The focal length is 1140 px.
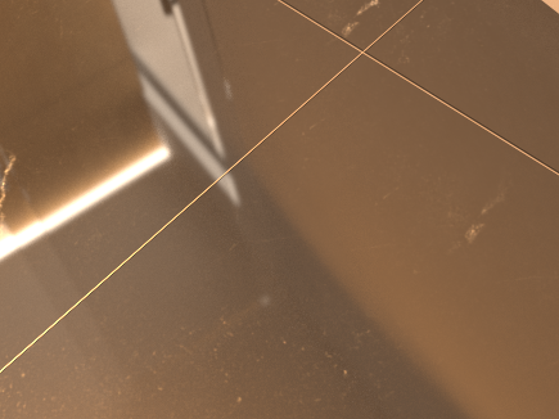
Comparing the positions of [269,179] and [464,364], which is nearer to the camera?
[464,364]

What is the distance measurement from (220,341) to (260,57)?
1.95 ft

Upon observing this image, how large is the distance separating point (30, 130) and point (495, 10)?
2.93 feet

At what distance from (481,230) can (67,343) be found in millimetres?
691

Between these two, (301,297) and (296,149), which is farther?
(296,149)

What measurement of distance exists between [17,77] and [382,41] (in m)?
0.70

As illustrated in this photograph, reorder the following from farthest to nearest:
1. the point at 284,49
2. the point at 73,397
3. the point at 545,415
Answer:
the point at 284,49 > the point at 73,397 > the point at 545,415

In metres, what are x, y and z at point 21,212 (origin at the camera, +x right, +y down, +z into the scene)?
(-0.45, 0.01, 2.01)

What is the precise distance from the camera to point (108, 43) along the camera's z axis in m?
2.21

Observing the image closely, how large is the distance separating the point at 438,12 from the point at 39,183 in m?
0.80

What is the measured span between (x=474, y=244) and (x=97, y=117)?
0.74m

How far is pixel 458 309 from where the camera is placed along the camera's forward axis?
1.77 metres

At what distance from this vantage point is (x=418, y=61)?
2.07m

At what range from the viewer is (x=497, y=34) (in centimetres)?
208

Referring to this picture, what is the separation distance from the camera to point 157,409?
175 cm

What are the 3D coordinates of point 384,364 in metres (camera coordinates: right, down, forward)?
(0.16, 0.24, 1.74)

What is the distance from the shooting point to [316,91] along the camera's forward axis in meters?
2.06

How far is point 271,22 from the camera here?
7.15 feet

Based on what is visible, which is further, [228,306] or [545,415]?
[228,306]

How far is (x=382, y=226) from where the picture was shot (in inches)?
74.0

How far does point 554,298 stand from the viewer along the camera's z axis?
1760mm

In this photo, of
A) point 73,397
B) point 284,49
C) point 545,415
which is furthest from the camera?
point 284,49

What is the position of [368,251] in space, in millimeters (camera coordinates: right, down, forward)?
(145, 68, 1857)
